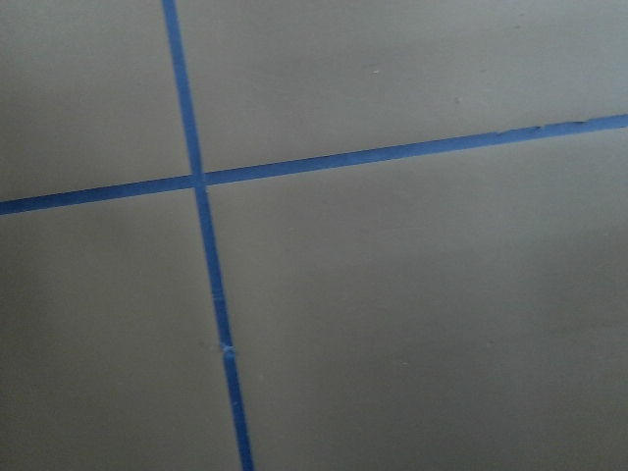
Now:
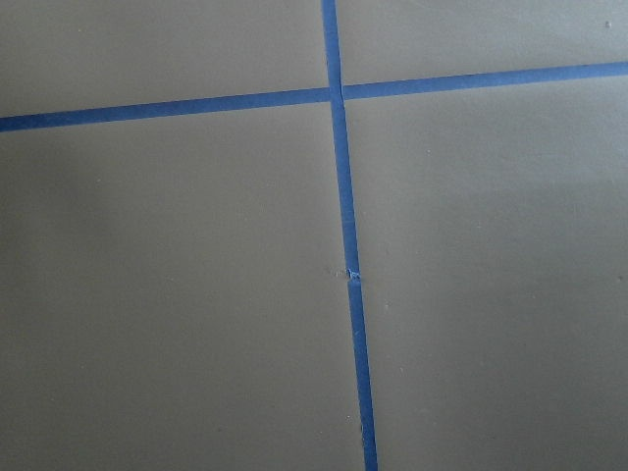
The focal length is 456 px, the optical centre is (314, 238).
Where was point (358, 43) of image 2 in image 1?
[217, 133]
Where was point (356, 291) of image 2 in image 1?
[231, 364]
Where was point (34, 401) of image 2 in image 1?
out of view
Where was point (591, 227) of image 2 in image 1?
[455, 293]
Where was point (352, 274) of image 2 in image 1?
[226, 347]
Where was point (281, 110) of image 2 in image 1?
[147, 198]
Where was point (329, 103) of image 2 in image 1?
[192, 189]
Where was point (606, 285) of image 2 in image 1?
[475, 348]
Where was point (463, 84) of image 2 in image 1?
[320, 165]
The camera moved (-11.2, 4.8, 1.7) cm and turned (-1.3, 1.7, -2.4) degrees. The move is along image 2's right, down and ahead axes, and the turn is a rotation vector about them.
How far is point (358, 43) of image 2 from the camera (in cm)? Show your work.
In image 1: (217, 133)
Lens distortion: small
Corrected for the turn = (217, 133) rotated by (1.3, -1.7, 2.4) degrees = (207, 117)
Disparity in x = 207 - 358 = -151 px
Pixels from centre = 207 - 314 = -107 px
Depth = (focal length * move right - pixels from centre * move ahead) / disparity = (456 * (-11.2) - (-107) * 1.7) / (-151) = (-5107.2 - (-181.9)) / (-151) = -4925.3 / (-151) = 32.6 cm
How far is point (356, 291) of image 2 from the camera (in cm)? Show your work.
In image 1: (231, 364)
Lens distortion: small
Corrected for the turn = (231, 364) rotated by (1.3, -1.7, 2.4) degrees = (212, 350)
Disparity in x = 212 - 356 = -144 px
Pixels from centre = 212 - 314 = -102 px
Depth = (focal length * move right - pixels from centre * move ahead) / disparity = (456 * (-11.2) - (-102) * 1.7) / (-144) = (-5107.2 - (-173.4)) / (-144) = -4933.8 / (-144) = 34.3 cm
